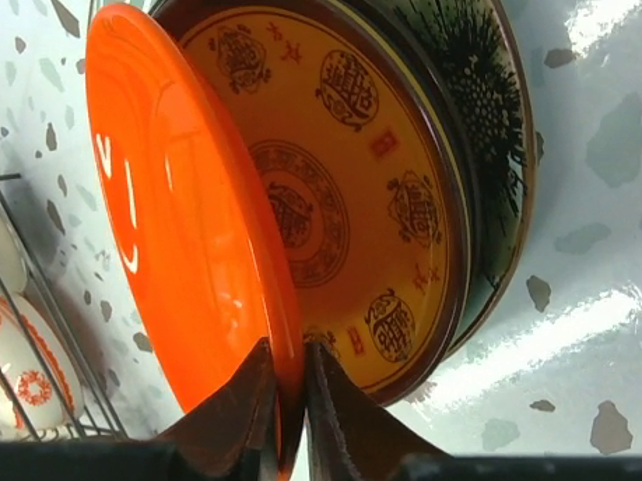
What's the camera's distance to the surface at [459, 14], in inches?
About 5.8in

Compute the depth of the surface at [583, 186] in camera coordinates. (in inches)
About 6.5in

Distance, the surface at [459, 14] to the surface at [583, 186], in inches?
About 2.4in

How far back from the lens is the surface at [623, 59], in inches?
About 5.8in

Could you figure out which of the surface at [459, 160] and the surface at [290, 234] is farther away?
The surface at [290, 234]

